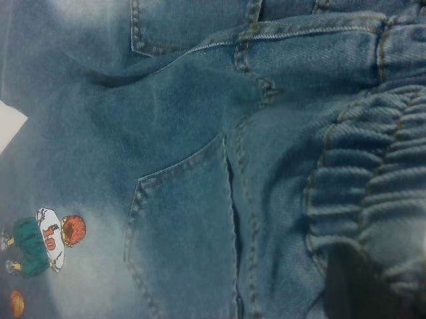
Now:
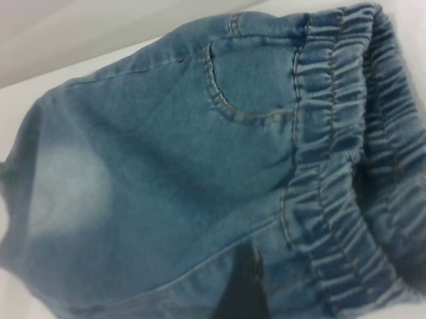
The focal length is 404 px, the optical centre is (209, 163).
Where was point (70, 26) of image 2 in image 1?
out of view
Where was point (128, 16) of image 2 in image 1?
out of view
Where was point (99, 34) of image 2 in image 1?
out of view
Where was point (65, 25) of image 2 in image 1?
out of view
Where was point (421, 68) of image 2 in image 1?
out of view
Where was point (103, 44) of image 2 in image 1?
out of view
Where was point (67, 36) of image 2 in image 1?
out of view
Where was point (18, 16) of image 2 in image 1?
out of view
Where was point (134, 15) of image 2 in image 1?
out of view
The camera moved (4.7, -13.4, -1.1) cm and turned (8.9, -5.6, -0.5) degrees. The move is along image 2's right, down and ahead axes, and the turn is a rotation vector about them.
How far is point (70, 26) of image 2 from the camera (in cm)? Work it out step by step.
In image 1: out of view, so can't triangulate
Estimated depth ≈ 56.3 cm
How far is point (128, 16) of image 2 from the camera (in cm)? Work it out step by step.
In image 1: out of view, so can't triangulate
Estimated depth ≈ 50.8 cm
